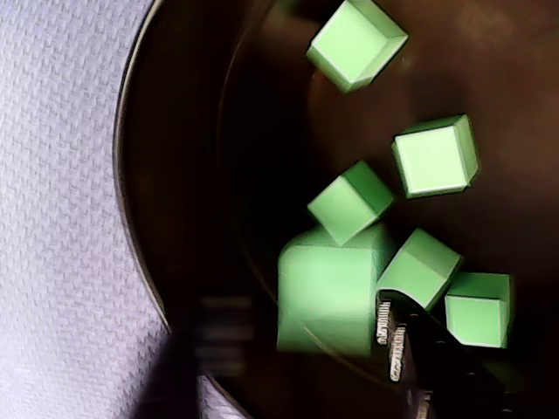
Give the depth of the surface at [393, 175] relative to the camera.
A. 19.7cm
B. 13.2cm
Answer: A.
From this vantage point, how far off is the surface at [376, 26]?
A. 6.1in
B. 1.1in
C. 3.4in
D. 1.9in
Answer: A.
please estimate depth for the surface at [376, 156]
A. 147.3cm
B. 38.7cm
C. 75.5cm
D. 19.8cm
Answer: D.
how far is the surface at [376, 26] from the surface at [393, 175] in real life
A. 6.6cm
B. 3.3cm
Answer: A.
